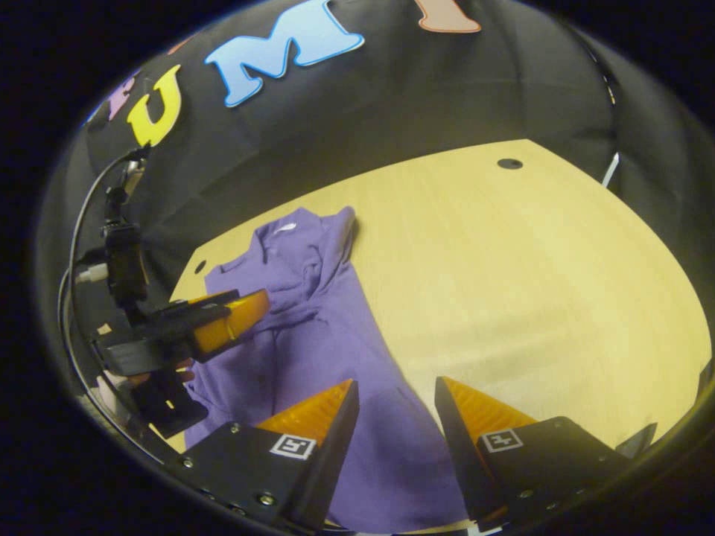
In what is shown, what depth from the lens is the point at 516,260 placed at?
9.68 inches

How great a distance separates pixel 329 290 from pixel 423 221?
0.189 metres

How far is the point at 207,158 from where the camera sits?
49.8 centimetres

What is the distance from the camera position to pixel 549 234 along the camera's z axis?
246mm

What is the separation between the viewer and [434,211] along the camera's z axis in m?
0.367

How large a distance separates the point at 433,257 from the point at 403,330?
11.7 centimetres

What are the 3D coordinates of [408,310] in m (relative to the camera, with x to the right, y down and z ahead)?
(0.058, 0.056, 0.266)

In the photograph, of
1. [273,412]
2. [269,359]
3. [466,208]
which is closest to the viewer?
[273,412]

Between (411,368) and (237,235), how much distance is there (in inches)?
24.62

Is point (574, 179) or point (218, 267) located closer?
point (574, 179)

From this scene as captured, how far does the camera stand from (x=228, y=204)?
0.628 m

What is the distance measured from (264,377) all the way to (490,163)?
23.55 inches

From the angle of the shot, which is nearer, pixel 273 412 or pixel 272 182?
pixel 273 412

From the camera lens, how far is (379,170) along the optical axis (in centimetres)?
55.5

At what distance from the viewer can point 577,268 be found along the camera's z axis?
19.8 centimetres

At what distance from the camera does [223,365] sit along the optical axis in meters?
0.305

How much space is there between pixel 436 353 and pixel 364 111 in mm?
542

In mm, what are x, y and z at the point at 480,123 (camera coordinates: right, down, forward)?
(283, -410, 428)

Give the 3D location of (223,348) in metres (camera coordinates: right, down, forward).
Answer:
(-0.123, 0.079, 0.179)

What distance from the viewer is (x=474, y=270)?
0.864 feet

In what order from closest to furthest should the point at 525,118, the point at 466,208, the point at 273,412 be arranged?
the point at 273,412 < the point at 466,208 < the point at 525,118

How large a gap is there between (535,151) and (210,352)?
27.98 inches
